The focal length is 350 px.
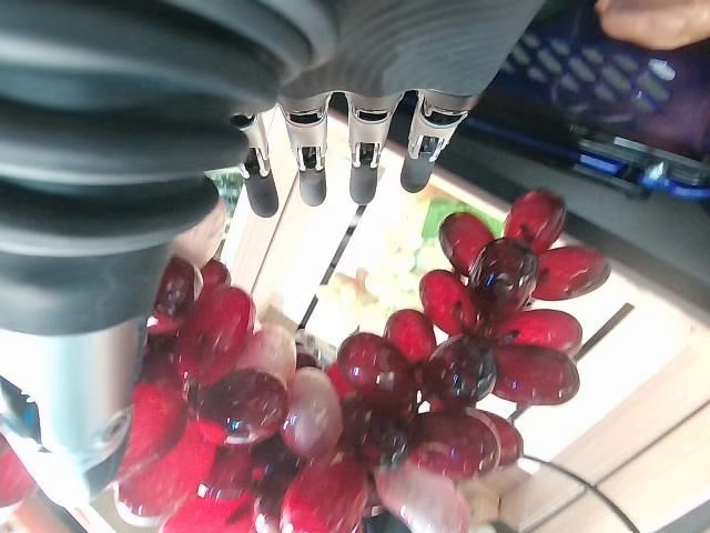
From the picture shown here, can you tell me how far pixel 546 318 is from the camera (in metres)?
0.13

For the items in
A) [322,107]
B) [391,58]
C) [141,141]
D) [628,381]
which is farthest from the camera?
[628,381]

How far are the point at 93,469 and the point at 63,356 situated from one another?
0.03 meters

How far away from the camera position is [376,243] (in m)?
0.46

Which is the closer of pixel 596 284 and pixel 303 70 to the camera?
pixel 303 70

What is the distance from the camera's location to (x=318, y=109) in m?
0.12

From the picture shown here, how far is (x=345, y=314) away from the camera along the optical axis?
520mm

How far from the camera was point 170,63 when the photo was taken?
0.147 ft

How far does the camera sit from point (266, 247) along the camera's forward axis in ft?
1.36

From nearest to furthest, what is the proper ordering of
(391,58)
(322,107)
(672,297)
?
(391,58), (322,107), (672,297)

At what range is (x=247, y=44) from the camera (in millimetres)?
50

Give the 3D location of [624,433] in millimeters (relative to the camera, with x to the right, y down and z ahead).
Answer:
(299, 157, 367)

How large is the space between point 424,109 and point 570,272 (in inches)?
3.21

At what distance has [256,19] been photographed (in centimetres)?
4.8

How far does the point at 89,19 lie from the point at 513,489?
2.018 feet

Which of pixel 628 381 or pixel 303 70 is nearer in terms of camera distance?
pixel 303 70

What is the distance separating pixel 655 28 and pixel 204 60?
16.41 inches

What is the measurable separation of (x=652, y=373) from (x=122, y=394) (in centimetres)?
48.9

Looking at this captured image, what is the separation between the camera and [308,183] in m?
0.17

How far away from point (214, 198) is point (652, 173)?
1.157 feet

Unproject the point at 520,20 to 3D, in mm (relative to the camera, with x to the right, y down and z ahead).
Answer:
(37, -53, 71)

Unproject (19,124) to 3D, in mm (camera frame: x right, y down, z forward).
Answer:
(-38, -19, 41)

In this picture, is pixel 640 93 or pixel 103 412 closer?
pixel 103 412
